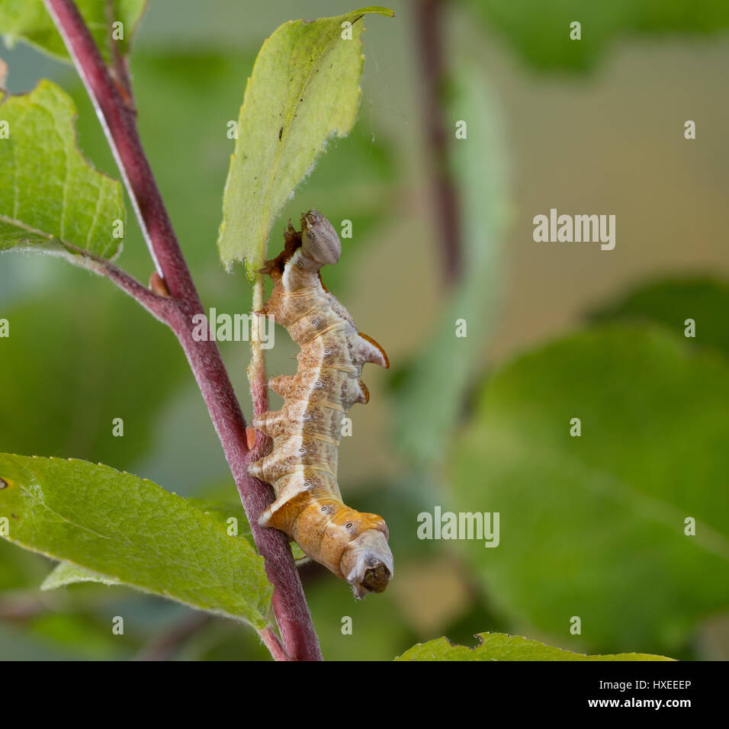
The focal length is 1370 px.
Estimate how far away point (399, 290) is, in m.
0.230
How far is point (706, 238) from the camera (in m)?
0.220
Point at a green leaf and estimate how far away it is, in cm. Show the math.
Position in the image: (476, 284)
Endpoints: (425, 468), (482, 78)
Apparent size = √((482 − 425)² + (468 − 78)²) = 394 px
Real size ≈ 4.0 cm
Depth = focal length × real size ÷ apparent size = 1370 × 4.0 ÷ 394 = 13.9 cm
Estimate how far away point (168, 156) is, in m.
0.165
